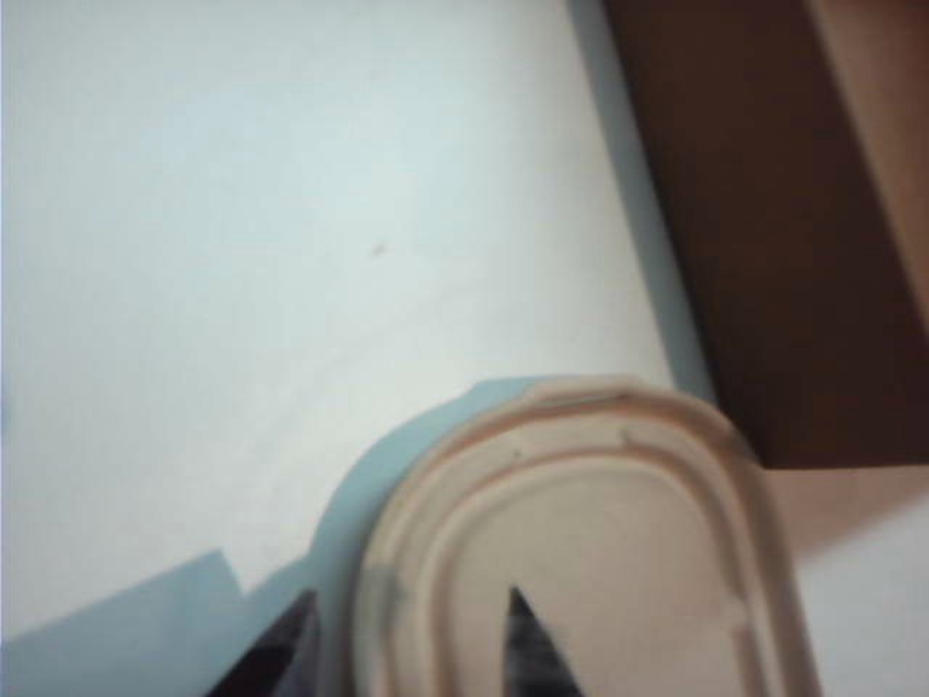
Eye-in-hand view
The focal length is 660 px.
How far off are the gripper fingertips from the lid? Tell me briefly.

Something like 89mm.

